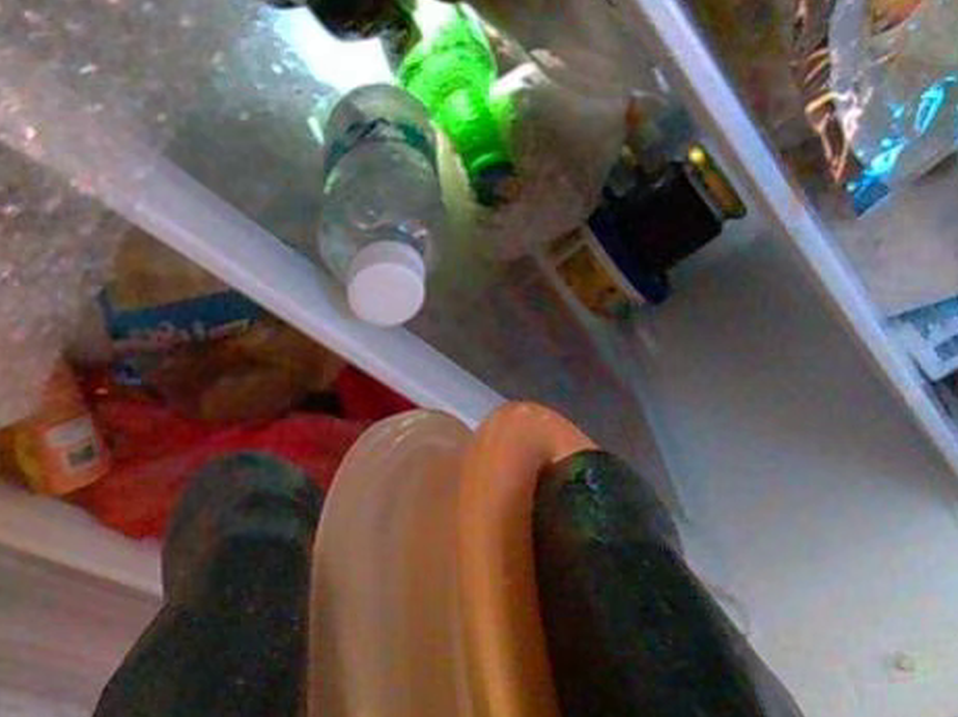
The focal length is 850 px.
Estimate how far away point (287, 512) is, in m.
0.082
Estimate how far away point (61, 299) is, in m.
0.223
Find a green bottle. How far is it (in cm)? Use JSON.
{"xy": [446, 69], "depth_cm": 51.6}
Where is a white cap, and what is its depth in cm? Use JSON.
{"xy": [386, 274], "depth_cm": 32.2}
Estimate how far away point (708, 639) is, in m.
0.064
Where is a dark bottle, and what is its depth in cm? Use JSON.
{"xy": [220, 670], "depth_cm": 6.1}
